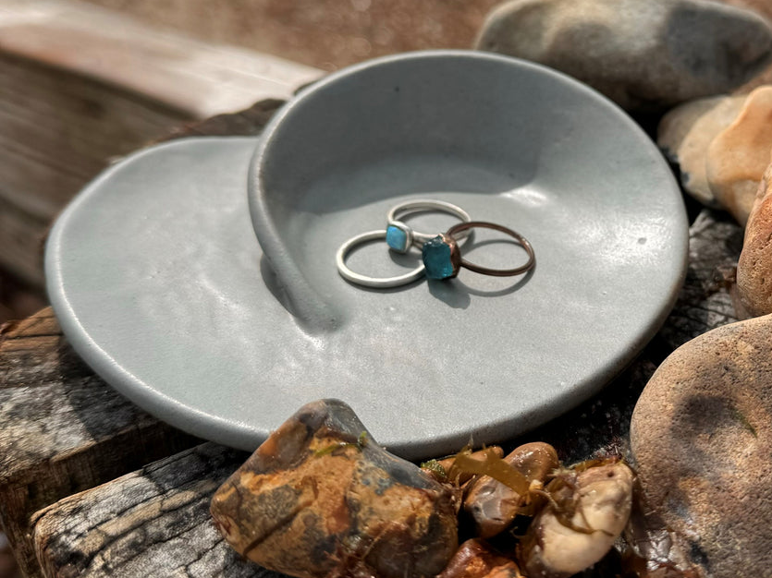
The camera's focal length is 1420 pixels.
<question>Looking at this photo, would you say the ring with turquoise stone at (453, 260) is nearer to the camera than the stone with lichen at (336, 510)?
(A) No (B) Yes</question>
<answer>(A) No</answer>
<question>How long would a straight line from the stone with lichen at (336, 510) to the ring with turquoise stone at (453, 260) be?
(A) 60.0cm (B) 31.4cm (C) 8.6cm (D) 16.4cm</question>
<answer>(C) 8.6cm</answer>
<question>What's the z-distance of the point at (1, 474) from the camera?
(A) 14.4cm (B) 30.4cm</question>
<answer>(B) 30.4cm</answer>
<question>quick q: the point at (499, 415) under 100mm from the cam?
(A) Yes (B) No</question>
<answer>(B) No</answer>
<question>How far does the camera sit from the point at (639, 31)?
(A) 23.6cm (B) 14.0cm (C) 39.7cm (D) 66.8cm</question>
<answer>(C) 39.7cm</answer>
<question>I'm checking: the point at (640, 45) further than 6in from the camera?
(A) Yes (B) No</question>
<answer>(A) Yes</answer>
